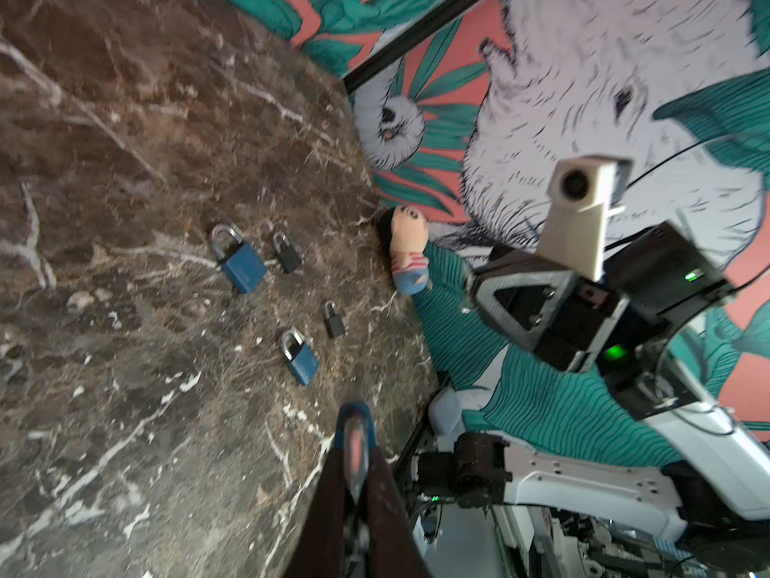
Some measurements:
Operator: Along the approach axis only, how far from the fingertips to the black padlock at (290, 259), in m?
Robot: 0.327 metres.
Operator: Along the approach axis only, how far from the fingertips to the small blue padlock at (245, 268), in m?
Robot: 0.258 metres.
Operator: I'm aiming for the black padlock at (290, 259): left or right from here?
Robot: Left.
